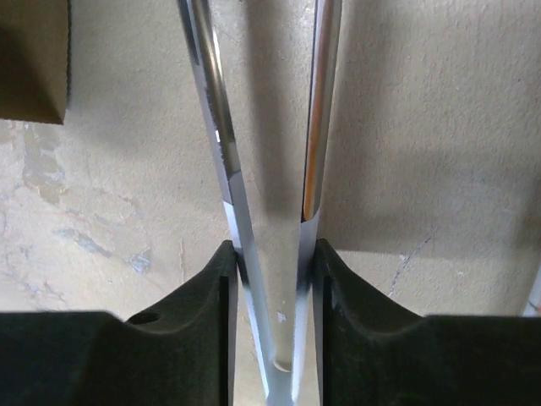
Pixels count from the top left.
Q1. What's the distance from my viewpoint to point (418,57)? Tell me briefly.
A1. Maybe 3.9 inches.

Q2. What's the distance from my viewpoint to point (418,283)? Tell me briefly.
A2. Maybe 5.7 inches.

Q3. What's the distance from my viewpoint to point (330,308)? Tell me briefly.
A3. Maybe 3.1 inches.

